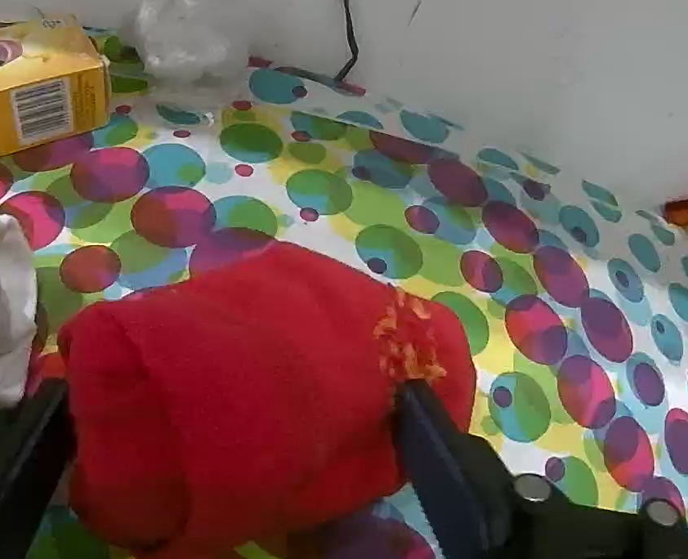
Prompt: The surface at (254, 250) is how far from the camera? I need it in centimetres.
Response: 15.6cm from the camera.

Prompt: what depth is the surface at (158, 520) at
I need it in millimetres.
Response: 79mm from the camera.

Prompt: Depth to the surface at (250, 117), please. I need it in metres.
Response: The camera is 0.195m from the surface at (250, 117).

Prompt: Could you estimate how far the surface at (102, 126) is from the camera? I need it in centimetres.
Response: Its depth is about 17.0cm.

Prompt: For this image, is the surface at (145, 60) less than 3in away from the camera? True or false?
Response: false

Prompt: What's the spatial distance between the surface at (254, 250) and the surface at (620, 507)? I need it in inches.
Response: That's roughly 5.9in.

